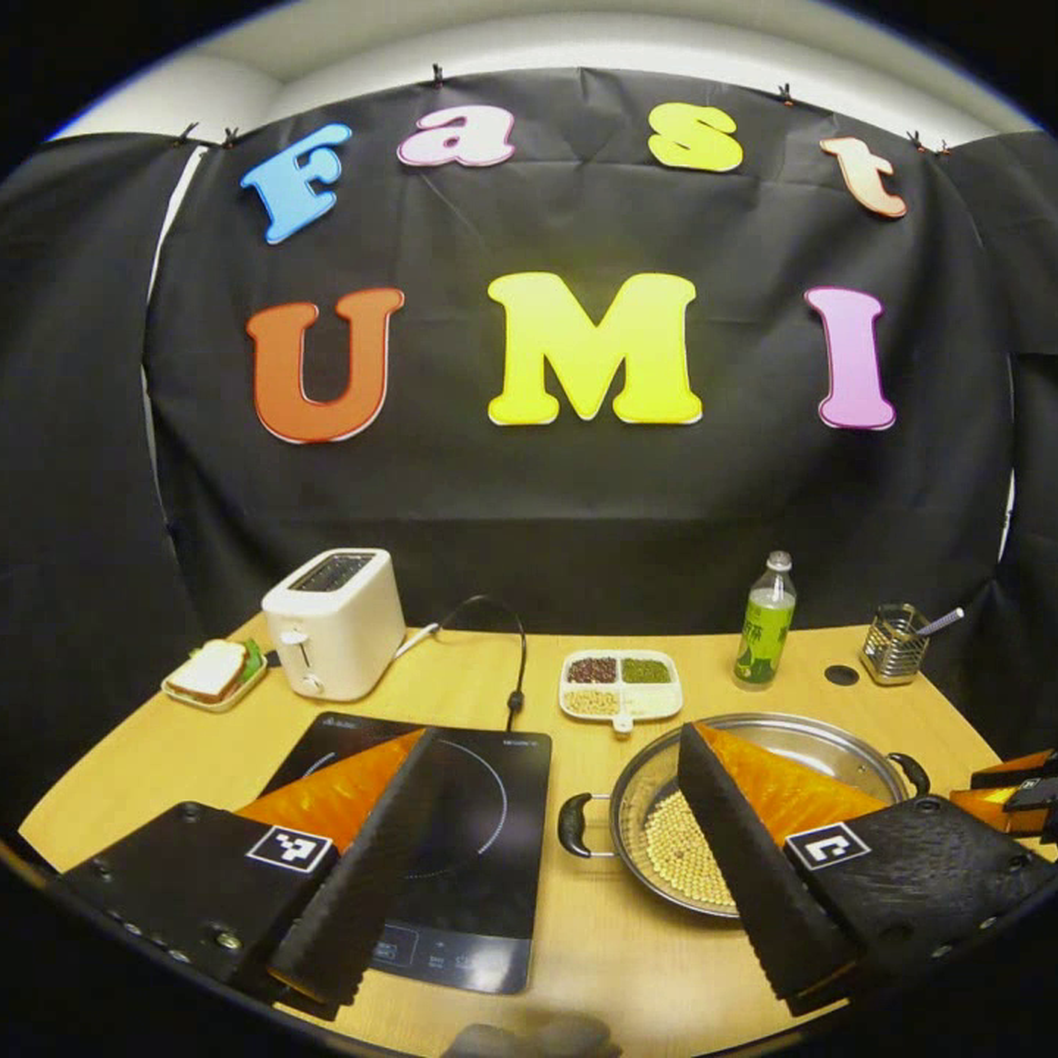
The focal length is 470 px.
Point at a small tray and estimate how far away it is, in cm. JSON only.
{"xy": [614, 700], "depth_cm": 52.6}
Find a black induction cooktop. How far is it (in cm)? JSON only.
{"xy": [491, 872], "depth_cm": 25.9}
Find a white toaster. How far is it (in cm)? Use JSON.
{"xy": [334, 607], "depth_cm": 47.6}
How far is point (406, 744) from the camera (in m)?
0.130
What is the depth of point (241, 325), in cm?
61.8
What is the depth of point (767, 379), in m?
0.675
